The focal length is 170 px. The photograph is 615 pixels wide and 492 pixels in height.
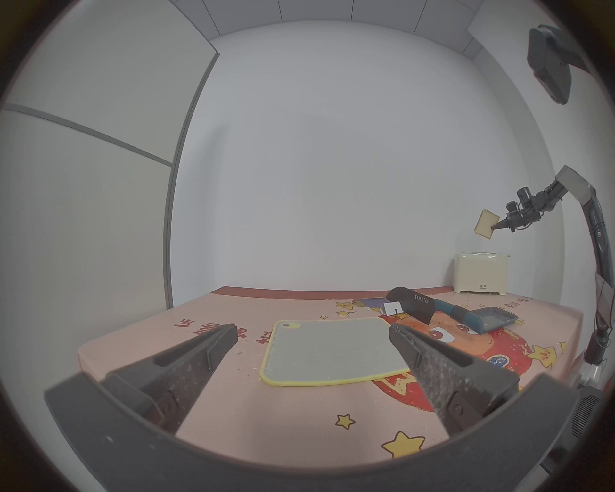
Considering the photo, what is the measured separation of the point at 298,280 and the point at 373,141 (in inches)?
27.75

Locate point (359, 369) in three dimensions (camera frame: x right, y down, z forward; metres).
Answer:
(0.069, 0.175, 0.199)

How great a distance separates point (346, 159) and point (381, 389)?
29.64 inches

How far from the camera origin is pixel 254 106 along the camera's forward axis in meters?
0.682

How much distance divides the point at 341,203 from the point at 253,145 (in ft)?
1.599

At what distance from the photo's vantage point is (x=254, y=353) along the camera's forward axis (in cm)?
23.8

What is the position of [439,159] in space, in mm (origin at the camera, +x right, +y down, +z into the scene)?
(647, -435, 650)

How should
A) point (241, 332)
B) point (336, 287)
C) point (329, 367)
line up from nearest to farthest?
point (329, 367) < point (241, 332) < point (336, 287)

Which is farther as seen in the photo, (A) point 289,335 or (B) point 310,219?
(B) point 310,219

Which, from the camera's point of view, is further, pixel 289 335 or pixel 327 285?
pixel 327 285

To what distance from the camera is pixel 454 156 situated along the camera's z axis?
64.6 cm

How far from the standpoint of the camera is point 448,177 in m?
0.647

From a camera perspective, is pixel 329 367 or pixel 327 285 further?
pixel 327 285

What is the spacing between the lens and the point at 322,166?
66.6 centimetres

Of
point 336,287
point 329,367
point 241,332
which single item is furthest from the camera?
point 336,287

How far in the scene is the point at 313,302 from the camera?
52.4 cm

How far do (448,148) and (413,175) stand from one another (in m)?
0.332

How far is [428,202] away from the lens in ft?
2.130

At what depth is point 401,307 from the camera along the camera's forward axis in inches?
16.00

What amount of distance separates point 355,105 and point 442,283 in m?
0.959

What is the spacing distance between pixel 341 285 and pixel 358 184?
0.424 meters

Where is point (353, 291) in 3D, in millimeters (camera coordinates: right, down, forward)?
(170, 180, 639)

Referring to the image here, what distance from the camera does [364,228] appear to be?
2.153 feet
